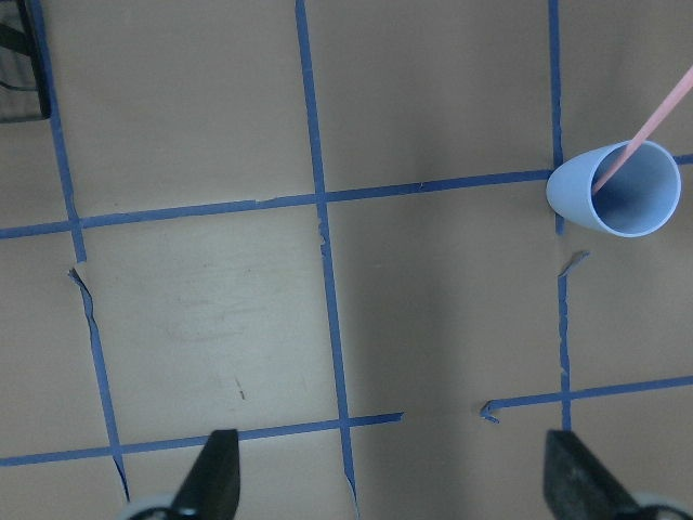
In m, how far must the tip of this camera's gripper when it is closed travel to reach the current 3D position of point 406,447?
0.408

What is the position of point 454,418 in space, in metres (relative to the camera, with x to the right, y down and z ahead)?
(0.112, 0.168, 0.537)

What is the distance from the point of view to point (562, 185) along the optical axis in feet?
1.503

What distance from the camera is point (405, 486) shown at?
54.6cm

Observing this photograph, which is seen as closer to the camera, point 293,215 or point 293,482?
point 293,215

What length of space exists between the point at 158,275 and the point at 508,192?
35.8 centimetres

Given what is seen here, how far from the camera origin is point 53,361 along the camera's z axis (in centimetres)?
50.6

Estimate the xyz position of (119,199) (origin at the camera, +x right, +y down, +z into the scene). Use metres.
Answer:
(-0.222, -0.060, 0.485)

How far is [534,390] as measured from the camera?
53.7 centimetres

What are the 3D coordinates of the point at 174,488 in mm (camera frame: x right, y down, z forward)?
(-186, 240, 533)

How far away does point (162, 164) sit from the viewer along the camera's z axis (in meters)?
0.482

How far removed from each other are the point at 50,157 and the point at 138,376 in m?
0.230

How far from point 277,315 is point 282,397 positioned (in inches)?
3.44

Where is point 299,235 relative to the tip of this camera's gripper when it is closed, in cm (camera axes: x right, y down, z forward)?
(-6.2, -8.4, 33.9)

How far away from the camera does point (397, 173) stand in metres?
0.495

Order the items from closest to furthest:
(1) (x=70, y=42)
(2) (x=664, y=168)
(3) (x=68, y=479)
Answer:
(2) (x=664, y=168)
(1) (x=70, y=42)
(3) (x=68, y=479)

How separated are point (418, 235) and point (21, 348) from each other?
415 mm

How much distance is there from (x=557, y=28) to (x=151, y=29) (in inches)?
15.08

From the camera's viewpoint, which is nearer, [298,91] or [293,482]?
[298,91]

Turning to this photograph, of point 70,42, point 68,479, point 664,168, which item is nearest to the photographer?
point 664,168

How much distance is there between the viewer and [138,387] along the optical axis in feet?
1.689

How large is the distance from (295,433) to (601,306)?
0.349m

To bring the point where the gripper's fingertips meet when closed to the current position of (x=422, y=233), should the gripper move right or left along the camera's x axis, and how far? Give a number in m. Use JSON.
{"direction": "right", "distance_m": 0.062}

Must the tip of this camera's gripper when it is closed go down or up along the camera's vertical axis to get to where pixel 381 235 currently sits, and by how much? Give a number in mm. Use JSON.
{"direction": "up", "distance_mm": 84}

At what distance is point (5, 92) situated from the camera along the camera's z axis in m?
0.458

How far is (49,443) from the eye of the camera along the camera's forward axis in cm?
51.9

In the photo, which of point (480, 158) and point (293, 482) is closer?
point (480, 158)
